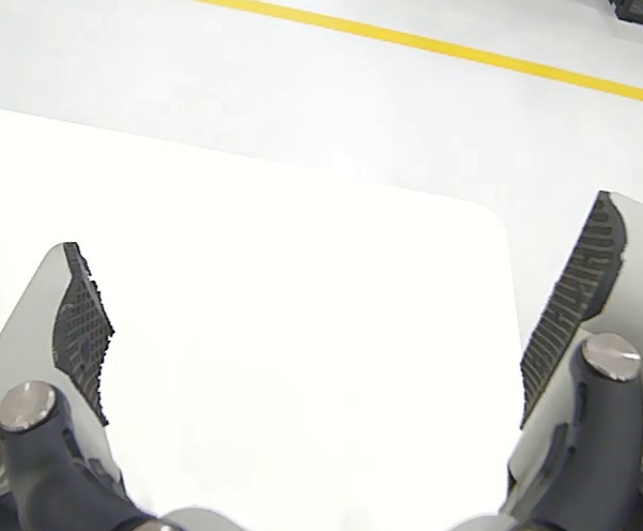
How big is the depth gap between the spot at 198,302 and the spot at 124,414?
4.7 cm

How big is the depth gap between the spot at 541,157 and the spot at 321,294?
115.2 cm

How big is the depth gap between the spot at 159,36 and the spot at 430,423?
136.4 cm

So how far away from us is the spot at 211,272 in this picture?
37.0 cm

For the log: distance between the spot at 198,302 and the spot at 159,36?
161.2 cm

